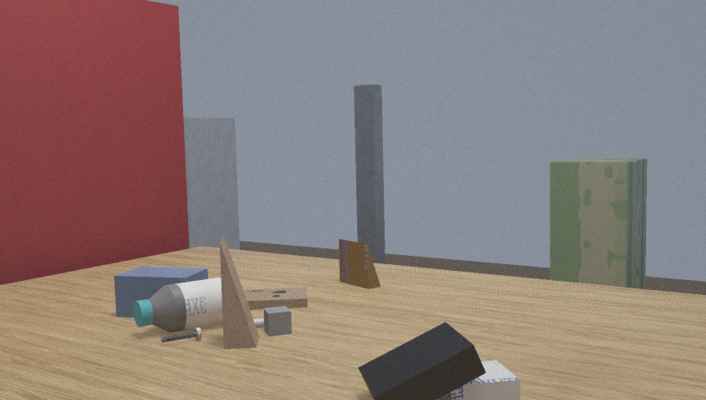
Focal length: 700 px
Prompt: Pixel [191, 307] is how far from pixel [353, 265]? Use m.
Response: 0.313 m

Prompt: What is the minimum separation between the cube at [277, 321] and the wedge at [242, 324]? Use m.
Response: 0.011 m

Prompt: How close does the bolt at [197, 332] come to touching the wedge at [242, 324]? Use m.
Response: 0.028 m

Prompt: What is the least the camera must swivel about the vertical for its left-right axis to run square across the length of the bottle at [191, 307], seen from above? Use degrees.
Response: 55°

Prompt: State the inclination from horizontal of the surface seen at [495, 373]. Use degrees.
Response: 0°

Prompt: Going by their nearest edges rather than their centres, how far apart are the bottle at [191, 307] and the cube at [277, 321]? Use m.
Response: 0.041 m

